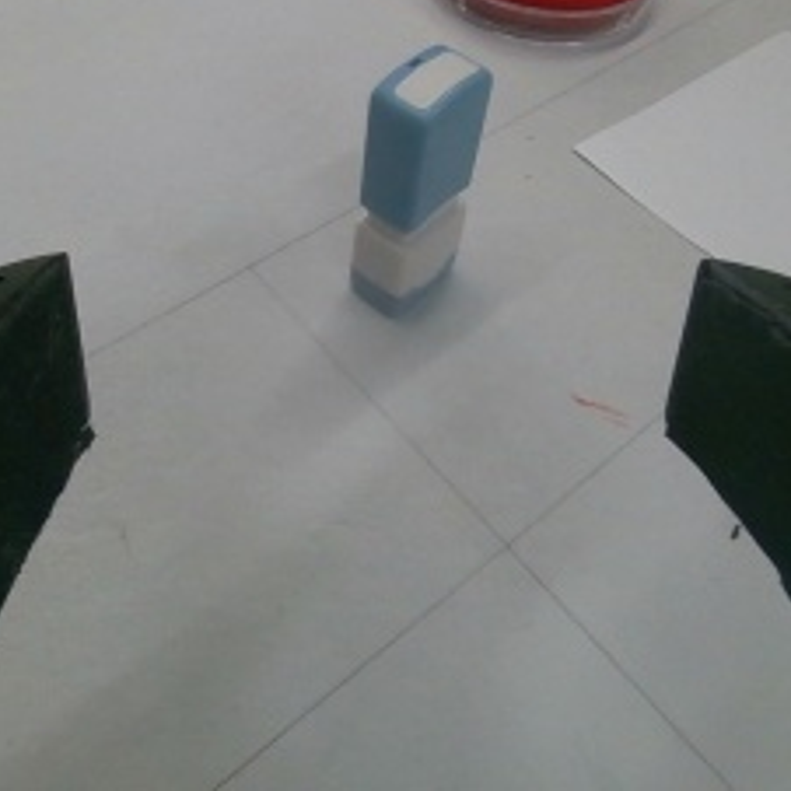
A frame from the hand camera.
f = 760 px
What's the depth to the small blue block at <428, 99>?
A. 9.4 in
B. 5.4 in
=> B.
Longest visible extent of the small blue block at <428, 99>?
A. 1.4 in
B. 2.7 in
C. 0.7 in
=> A.
